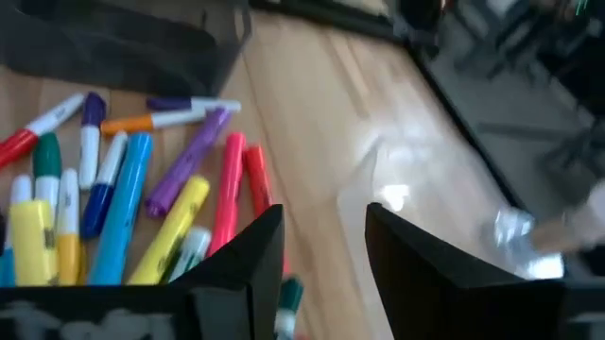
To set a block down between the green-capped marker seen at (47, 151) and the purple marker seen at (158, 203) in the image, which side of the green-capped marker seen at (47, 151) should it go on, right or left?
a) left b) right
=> b
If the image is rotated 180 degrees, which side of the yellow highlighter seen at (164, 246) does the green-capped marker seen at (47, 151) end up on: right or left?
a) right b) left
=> a
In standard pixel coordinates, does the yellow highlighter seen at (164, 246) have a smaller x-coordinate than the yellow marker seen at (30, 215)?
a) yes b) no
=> b
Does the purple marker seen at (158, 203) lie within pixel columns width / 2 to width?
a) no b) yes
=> a
